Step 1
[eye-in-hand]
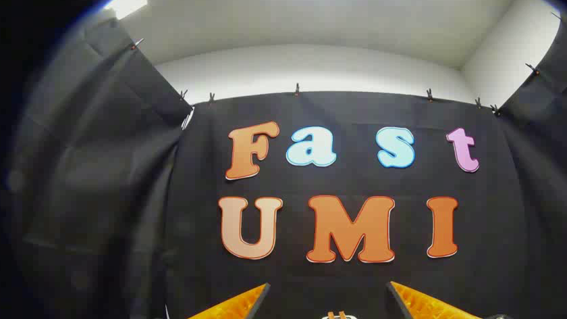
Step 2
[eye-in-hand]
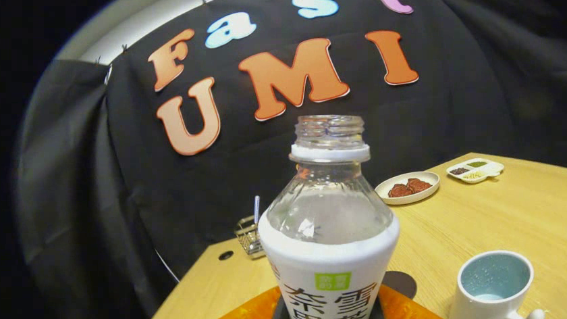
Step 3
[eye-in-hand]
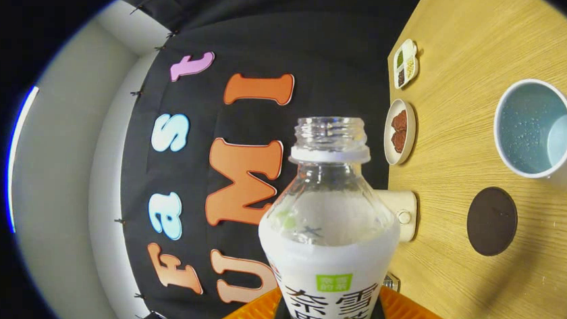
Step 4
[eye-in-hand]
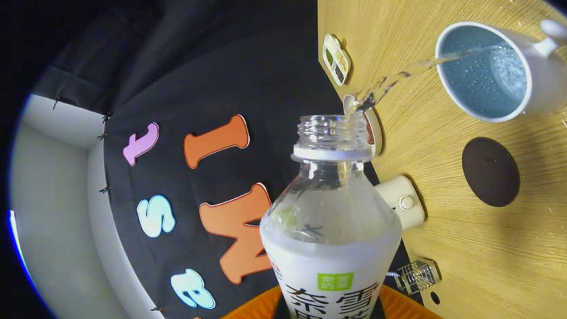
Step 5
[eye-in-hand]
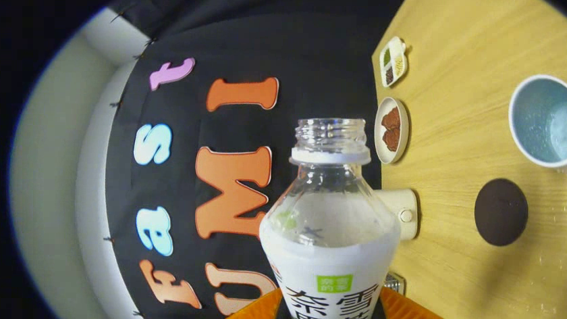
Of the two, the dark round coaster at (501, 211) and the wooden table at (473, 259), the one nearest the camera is the dark round coaster.
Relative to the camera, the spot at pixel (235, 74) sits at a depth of 83.7 cm.
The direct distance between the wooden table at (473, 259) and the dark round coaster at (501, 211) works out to 9.6 cm.
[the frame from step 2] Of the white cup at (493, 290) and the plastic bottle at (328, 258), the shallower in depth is the plastic bottle.
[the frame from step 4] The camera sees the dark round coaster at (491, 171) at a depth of 17.5 cm.
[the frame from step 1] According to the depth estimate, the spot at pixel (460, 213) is 71.1 cm from the camera.
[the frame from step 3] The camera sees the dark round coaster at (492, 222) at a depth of 16.8 cm.
